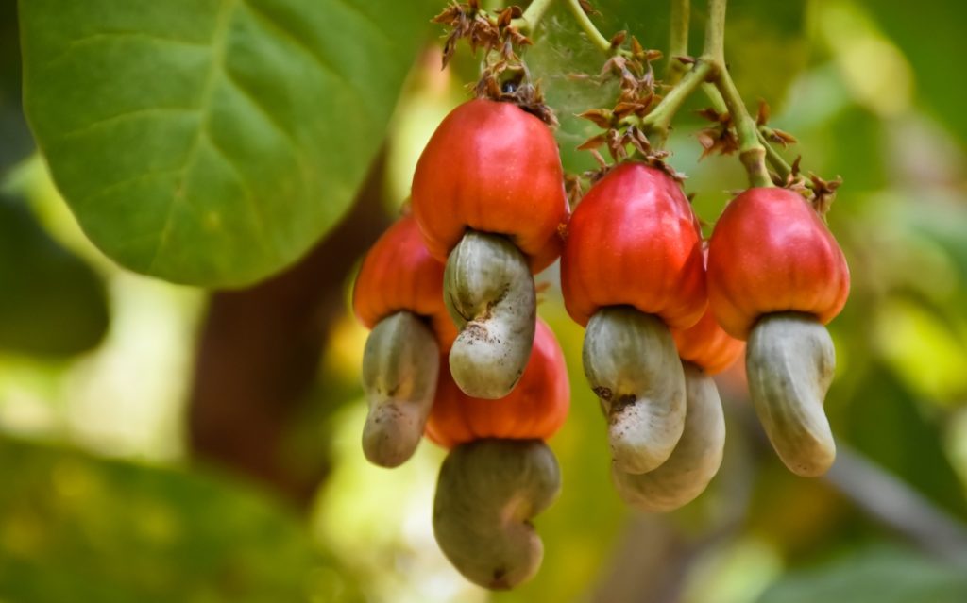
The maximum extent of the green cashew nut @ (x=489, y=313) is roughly 34 millimeters.
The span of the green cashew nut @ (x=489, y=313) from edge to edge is 17 millimeters.
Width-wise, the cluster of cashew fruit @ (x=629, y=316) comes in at 99 millimeters.
